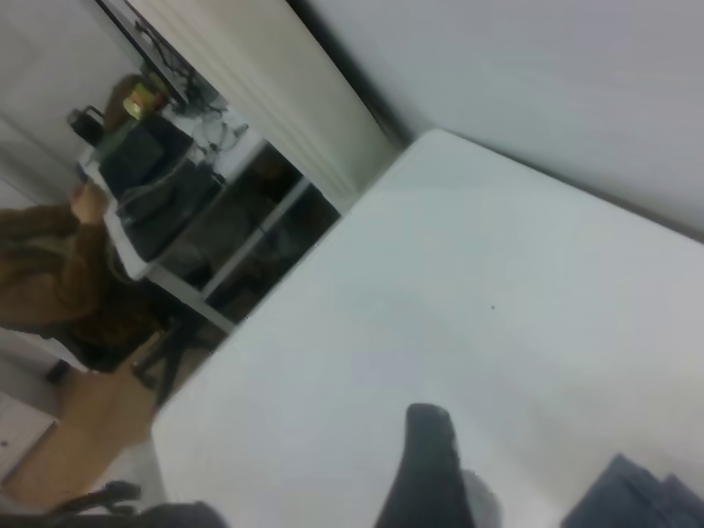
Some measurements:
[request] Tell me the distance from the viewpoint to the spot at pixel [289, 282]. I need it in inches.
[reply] 37.1
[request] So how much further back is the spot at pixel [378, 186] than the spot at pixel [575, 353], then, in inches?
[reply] 13.4
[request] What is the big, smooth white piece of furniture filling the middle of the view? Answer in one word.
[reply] Table
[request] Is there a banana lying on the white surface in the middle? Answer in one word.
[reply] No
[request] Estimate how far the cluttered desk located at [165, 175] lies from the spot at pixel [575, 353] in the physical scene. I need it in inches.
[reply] 59.1
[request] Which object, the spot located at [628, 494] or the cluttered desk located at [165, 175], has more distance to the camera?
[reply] cluttered desk
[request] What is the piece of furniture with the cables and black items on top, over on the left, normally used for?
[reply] Working at
